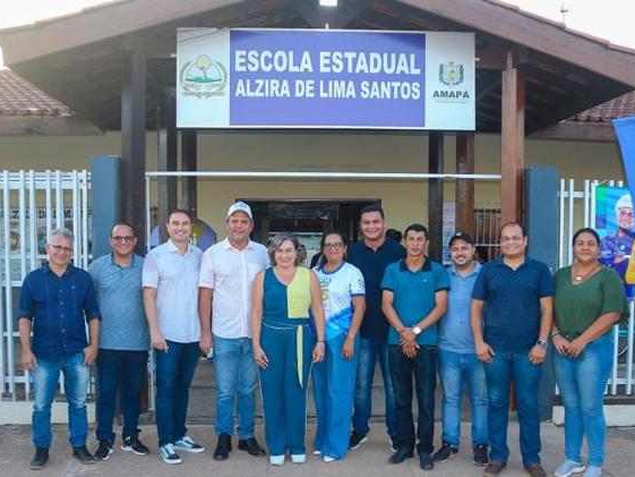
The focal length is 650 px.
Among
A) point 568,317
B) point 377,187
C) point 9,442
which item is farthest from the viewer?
point 377,187

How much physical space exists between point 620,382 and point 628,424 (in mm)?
387

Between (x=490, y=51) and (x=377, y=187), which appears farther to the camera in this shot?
(x=377, y=187)

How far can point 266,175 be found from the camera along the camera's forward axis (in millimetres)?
5199

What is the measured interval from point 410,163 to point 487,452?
256 inches

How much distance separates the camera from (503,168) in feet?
17.4

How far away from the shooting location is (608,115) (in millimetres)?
9142

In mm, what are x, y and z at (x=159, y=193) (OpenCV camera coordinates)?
(-1849, -530, 7676)

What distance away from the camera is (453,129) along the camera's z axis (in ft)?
17.4

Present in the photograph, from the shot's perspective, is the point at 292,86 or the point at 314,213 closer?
the point at 292,86

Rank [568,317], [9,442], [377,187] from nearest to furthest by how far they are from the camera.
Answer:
[568,317], [9,442], [377,187]

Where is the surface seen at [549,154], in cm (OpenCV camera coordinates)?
(376, -136, 1036)

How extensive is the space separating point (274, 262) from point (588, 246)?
2039mm

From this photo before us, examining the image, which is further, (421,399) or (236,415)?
(236,415)

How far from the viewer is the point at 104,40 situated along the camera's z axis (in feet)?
16.9

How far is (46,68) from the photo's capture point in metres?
5.60

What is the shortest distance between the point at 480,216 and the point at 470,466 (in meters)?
6.34

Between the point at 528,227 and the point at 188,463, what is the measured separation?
3132 mm

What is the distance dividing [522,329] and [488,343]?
246 mm

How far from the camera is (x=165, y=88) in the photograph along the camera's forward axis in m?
7.36

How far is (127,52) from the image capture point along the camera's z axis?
5443 millimetres

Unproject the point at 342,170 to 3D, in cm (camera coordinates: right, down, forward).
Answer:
(40, -109, 1040)

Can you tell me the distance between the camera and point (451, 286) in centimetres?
435
